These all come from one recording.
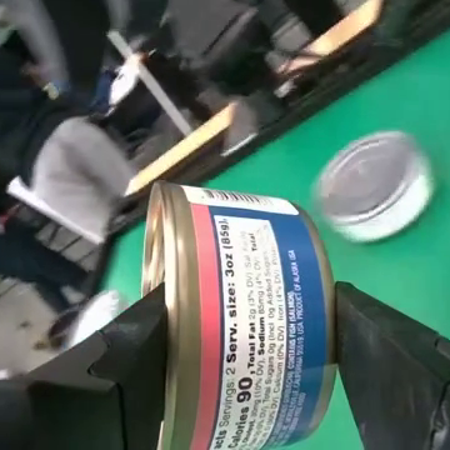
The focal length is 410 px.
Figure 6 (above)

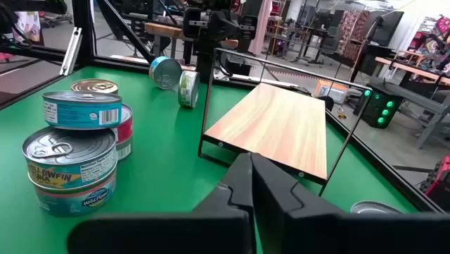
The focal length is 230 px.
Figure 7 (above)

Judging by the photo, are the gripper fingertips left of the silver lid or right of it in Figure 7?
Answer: right
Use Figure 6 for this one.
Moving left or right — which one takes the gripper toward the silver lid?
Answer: right
